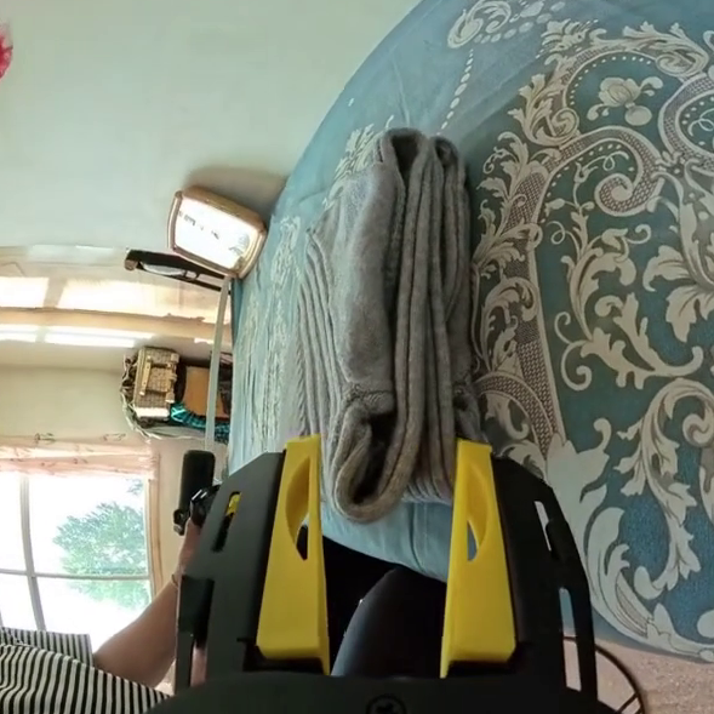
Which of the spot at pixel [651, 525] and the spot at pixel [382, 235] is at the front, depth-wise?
spot at pixel [651, 525]
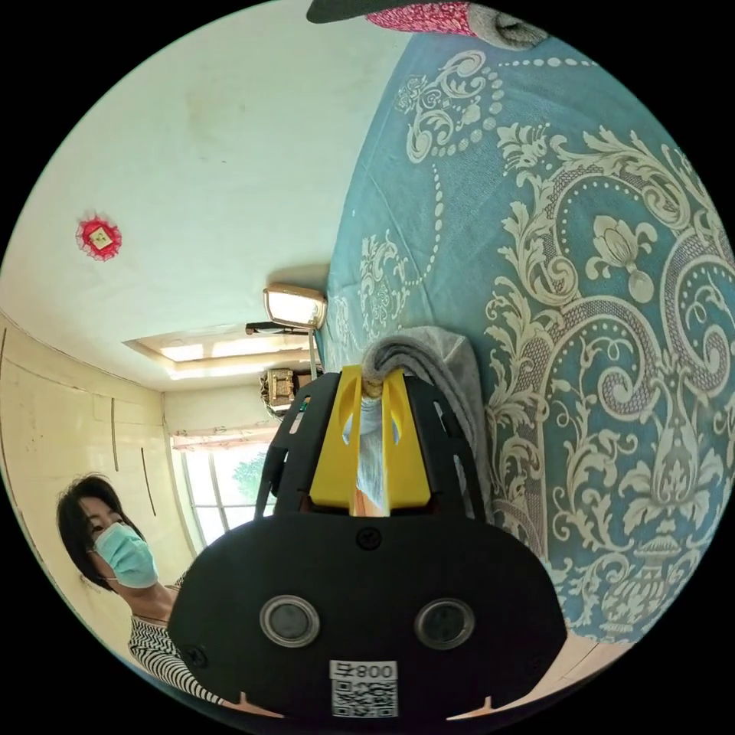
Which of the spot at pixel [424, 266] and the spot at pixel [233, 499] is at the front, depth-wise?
spot at pixel [424, 266]
